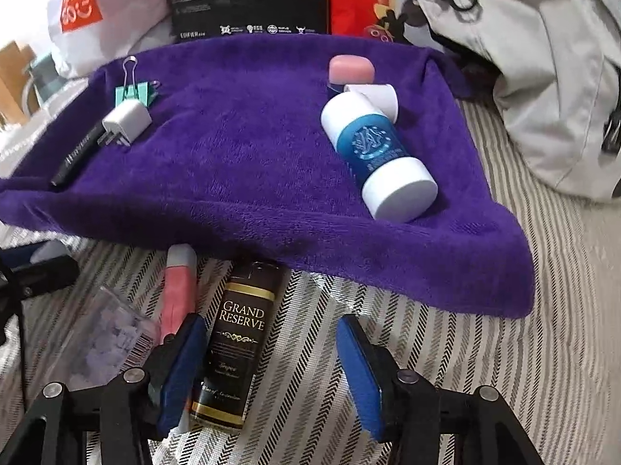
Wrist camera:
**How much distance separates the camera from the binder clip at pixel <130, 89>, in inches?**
approx. 8.6in

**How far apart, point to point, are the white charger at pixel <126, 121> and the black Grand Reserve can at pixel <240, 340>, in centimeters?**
approx. 18.0cm

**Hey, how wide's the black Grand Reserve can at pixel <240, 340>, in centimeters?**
approx. 2.3cm

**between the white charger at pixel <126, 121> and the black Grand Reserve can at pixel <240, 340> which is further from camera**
the white charger

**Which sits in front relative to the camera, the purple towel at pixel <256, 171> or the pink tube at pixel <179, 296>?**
the pink tube

